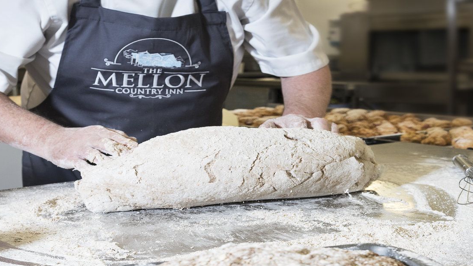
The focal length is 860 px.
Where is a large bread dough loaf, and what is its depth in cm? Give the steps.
Pixel: (228, 168)
Opposite edges: (75, 182), (372, 155)
Apparent span = sqrt((372 - 75)**2 + (182 - 155)**2) = 298 px
Real span ~ 47.7 cm
Distance from the camera = focal length * real span / apparent span = 860 * 47.7 / 298 = 137.7 cm
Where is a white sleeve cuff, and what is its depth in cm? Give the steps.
Pixel: (295, 60)
Opposite edges: (259, 67), (325, 53)
Apparent span = sqrt((325 - 259)**2 + (67 - 53)**2) = 67 px
Real span ~ 14.8 cm
Distance from the camera = focal length * real span / apparent span = 860 * 14.8 / 67 = 190.0 cm
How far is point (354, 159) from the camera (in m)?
1.440
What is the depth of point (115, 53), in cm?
160.3
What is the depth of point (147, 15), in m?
1.642
